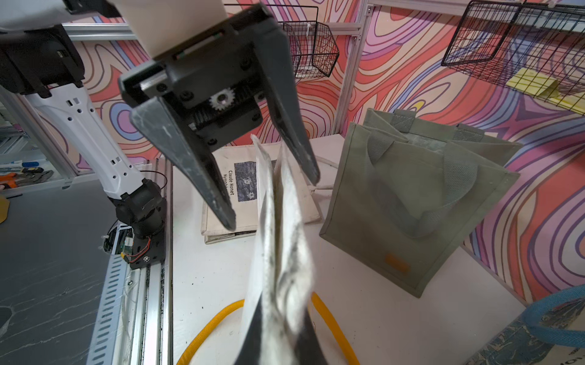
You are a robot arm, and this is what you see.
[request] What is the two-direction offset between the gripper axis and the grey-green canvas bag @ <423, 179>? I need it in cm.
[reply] right by 24.3 and down by 6.7
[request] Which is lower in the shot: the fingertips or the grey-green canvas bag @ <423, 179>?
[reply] the fingertips
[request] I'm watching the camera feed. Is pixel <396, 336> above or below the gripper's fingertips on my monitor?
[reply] below
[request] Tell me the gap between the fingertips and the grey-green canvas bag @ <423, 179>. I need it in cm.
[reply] 36.3
